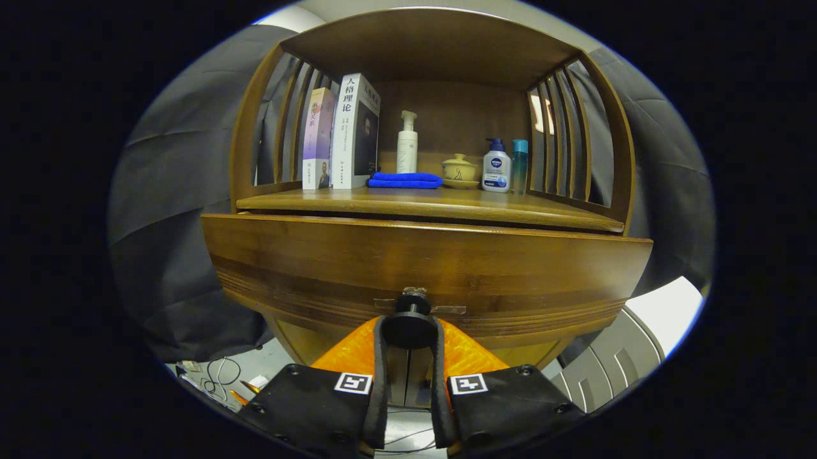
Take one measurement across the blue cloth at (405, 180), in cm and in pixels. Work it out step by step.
Real size ~ 13.4 cm
Opposite edges: (369, 179), (442, 181)
Size in pixels = sqrt((442 - 369)**2 + (181 - 179)**2) = 73 px
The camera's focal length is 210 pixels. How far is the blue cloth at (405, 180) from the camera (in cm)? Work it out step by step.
Distance = focal length * real size / size in pixels = 210 * 13.4 / 73 = 38.5 cm
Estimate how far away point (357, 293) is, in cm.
15.6
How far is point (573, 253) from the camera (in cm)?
13.5
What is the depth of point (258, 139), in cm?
58.6
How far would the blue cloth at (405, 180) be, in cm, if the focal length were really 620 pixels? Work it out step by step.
Distance = focal length * real size / size in pixels = 620 * 13.4 / 73 = 113.8 cm
